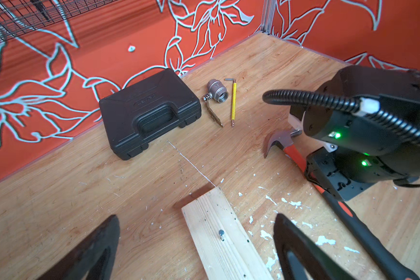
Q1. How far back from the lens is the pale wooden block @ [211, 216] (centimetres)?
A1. 27.3

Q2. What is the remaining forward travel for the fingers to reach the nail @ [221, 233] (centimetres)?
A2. 8.5

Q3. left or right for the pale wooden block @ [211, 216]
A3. right

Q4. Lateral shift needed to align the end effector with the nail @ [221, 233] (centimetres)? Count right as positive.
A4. 3.7

